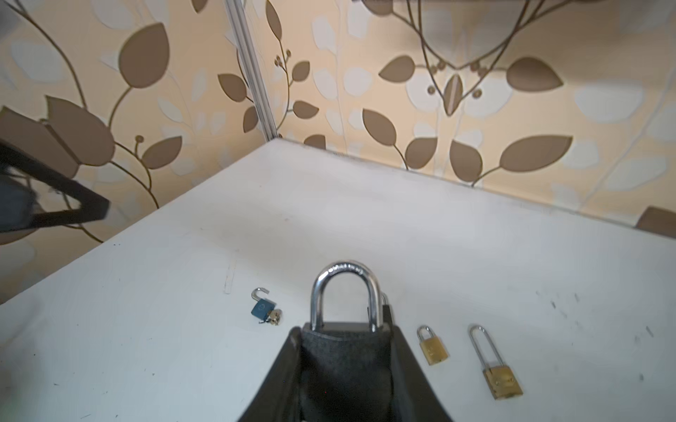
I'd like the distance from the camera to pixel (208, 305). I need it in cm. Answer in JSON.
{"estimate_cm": 37.6}

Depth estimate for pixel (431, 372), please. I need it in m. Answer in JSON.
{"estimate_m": 0.284}

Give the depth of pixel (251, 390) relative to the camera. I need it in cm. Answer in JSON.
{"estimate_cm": 28.8}

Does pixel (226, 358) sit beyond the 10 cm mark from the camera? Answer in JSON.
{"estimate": true}

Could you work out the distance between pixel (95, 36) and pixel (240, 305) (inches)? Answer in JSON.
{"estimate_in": 22.7}

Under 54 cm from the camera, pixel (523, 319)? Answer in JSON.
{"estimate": true}

